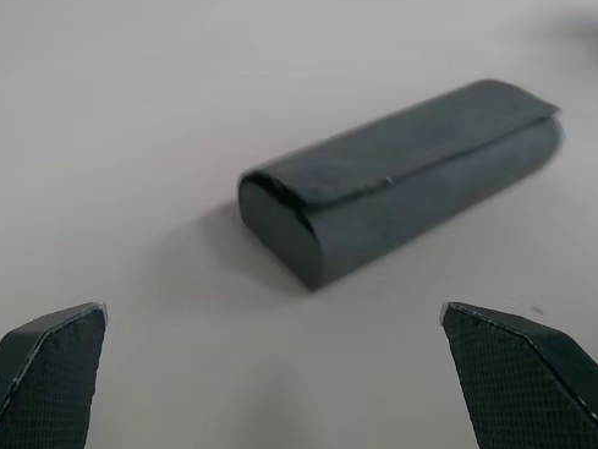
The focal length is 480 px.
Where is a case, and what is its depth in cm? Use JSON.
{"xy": [402, 178], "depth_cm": 19.1}
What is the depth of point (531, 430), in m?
0.070
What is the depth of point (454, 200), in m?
0.206
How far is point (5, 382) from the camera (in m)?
0.063
